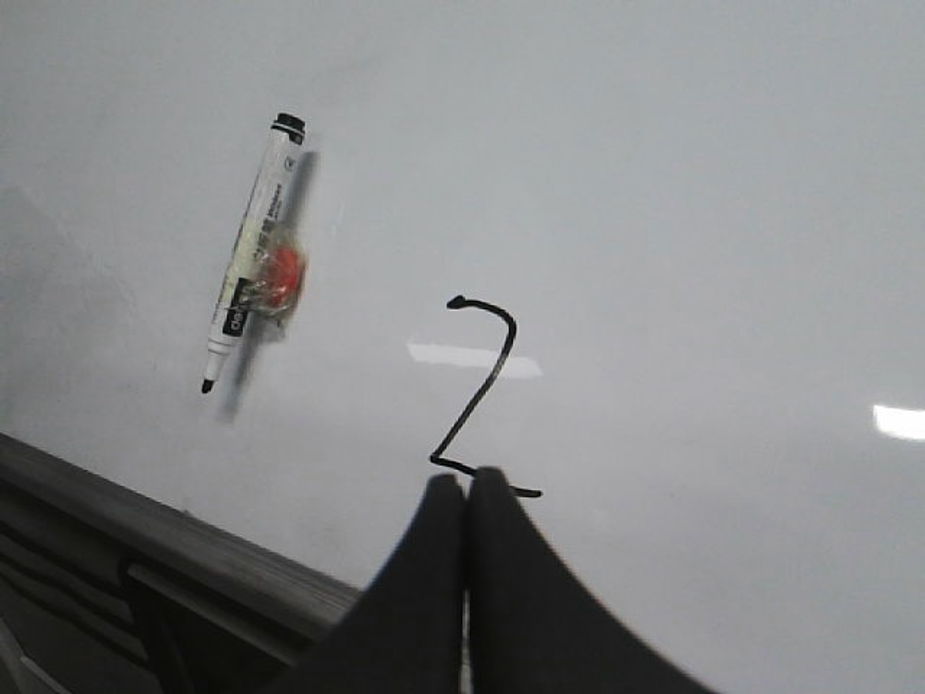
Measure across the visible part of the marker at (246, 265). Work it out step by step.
Physical span ≈ 14.3 cm
Edges: (207, 392), (293, 116)
Span in pixels = √((293 - 207)² + (392 - 116)²) = 289 px
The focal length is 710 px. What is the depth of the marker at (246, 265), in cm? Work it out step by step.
Depth = focal length · physical span / span in pixels = 710 · 14.3 / 289 = 35.1 cm
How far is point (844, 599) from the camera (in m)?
0.207
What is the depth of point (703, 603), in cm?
22.8
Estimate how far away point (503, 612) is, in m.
0.074
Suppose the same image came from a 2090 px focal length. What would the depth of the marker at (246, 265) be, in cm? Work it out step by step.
Depth = focal length · physical span / span in pixels = 2090 · 14.3 / 289 = 103.4 cm
